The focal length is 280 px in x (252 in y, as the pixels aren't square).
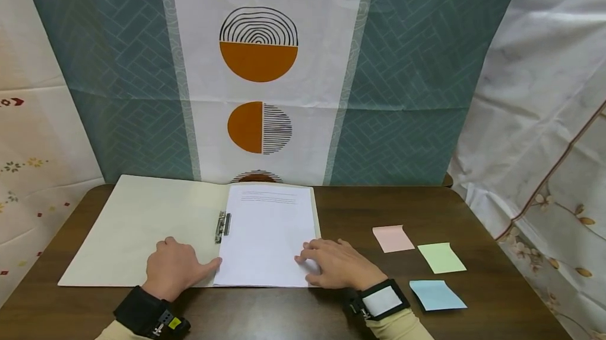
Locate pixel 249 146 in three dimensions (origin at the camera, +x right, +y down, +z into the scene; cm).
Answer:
(-13.3, -6.5, 69.2)

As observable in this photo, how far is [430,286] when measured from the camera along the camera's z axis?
55.3 centimetres

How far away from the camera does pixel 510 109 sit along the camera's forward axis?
26.59 inches

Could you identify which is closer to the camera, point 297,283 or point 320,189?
point 297,283

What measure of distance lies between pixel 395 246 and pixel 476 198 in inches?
11.63

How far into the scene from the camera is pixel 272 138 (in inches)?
27.12

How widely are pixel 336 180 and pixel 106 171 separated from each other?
2.019ft

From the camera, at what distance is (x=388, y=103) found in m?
0.660

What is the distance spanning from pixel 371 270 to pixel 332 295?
12.3 centimetres

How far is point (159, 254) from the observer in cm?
48.2

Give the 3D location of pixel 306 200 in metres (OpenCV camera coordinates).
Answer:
(0.010, 0.089, 0.717)

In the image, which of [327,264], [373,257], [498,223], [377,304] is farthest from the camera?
[498,223]

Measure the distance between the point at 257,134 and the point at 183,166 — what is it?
0.709 feet

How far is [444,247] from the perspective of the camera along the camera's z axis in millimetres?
646

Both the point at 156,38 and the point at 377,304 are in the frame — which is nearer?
the point at 377,304

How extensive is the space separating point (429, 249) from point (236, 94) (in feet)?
1.889

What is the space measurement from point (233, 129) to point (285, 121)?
0.125 m

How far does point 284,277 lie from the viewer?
1.771 ft

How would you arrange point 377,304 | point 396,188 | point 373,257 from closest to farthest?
point 377,304, point 373,257, point 396,188

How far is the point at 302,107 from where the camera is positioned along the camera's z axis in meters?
0.645

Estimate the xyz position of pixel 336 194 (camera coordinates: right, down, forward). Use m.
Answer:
(0.091, 0.076, 0.769)

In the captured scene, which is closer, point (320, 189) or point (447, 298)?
point (447, 298)

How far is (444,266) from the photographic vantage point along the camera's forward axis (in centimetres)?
60.2
